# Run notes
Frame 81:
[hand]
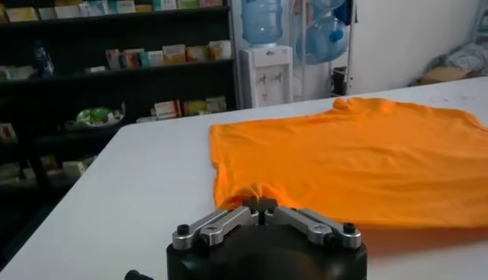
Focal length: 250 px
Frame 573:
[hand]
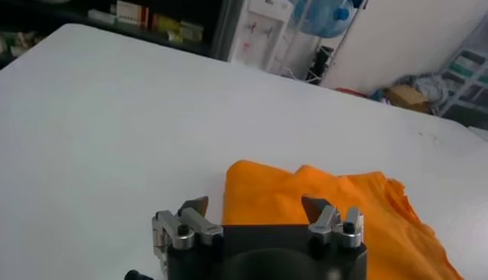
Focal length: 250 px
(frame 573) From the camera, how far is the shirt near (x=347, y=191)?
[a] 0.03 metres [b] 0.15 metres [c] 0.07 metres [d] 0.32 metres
d
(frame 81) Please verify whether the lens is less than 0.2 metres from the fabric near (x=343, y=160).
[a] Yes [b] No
b
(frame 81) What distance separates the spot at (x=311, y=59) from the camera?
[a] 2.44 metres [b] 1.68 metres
b
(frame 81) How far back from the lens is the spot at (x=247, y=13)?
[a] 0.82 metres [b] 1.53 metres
b
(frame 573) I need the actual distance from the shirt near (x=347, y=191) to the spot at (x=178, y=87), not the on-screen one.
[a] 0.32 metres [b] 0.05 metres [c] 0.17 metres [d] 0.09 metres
a
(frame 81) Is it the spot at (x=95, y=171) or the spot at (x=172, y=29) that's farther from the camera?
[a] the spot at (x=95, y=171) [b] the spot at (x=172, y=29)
b
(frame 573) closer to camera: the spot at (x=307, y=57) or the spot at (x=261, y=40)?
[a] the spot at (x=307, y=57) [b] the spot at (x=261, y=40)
b
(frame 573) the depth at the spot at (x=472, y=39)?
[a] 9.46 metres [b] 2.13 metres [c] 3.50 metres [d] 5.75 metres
b
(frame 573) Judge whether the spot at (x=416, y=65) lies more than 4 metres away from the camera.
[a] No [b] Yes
a
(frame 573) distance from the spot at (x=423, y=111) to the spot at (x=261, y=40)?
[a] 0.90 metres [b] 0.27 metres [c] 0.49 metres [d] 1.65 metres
d
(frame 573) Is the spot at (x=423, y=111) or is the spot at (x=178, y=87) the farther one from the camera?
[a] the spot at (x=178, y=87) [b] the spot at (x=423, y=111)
b
